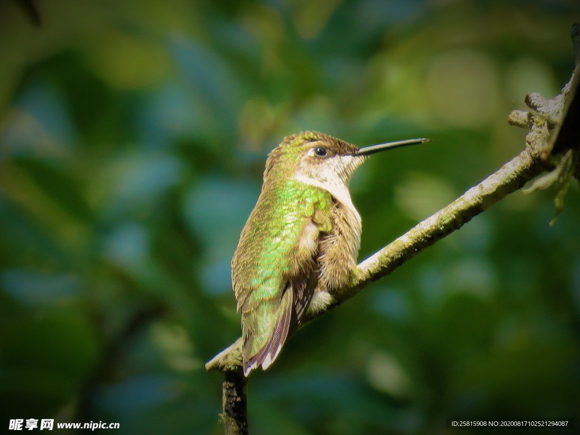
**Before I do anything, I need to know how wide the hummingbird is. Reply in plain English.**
About 2.6 cm across.

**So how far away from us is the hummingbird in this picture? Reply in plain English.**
About 19.4 cm.

